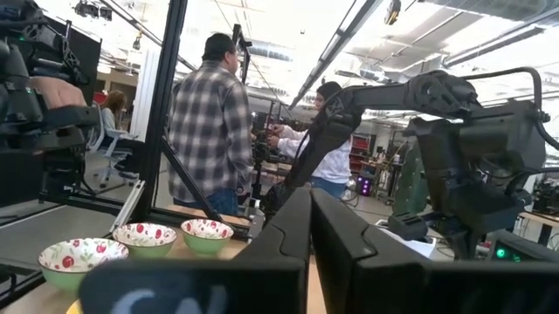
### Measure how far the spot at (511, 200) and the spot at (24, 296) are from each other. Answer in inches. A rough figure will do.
Around 25 inches

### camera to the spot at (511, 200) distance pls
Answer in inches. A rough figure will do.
Around 13 inches

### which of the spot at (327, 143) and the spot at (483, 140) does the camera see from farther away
The spot at (327, 143)

